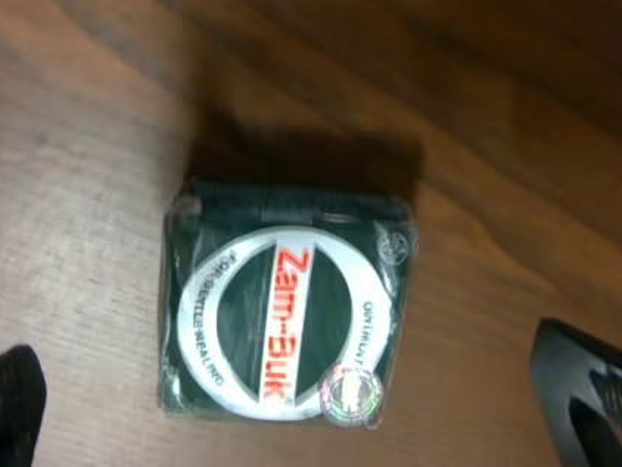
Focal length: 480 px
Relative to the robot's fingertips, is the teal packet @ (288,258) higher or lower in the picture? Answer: higher
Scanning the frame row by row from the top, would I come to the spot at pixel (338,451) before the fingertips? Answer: no
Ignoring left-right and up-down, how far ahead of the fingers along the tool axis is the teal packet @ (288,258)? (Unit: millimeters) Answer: 27
